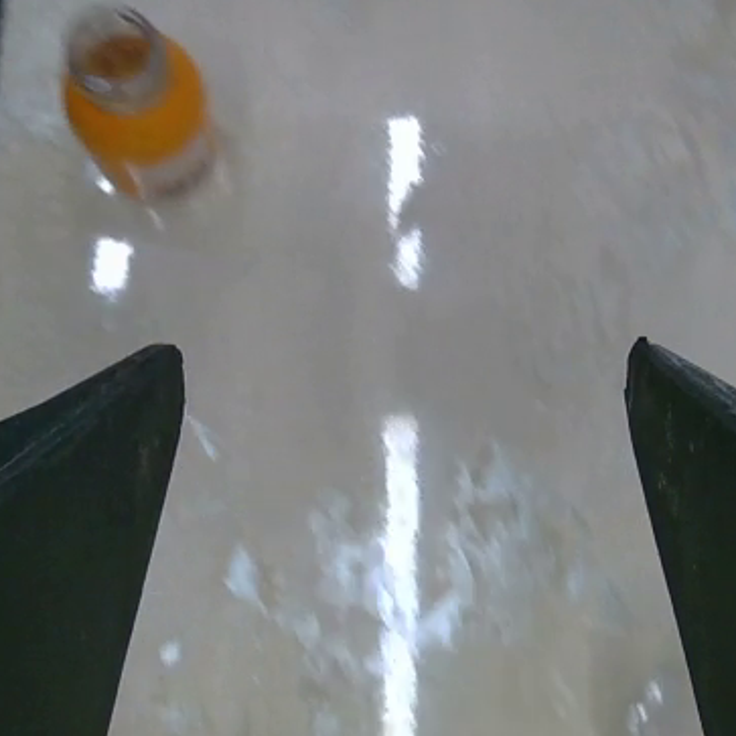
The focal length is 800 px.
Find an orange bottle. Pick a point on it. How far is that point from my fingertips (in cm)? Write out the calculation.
Where the fingertips would meet: pixel (402, 361), depth ≈ 14.9 cm
Orange bottle: pixel (136, 112), depth ≈ 33.3 cm
Forward = object depth − fingertip depth = 33.3 − 14.9 = 18.4 cm
Right of the fingertips ≈ -11.3 cm
Down from the fingertips ≈ -8.2 cm
Distance = √(forward² + right² + down²) = √(18.4² + (-11.3)² + (-8.2)²) = 23.1 cm
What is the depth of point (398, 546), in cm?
40.2
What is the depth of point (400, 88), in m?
0.450
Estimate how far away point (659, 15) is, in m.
0.482
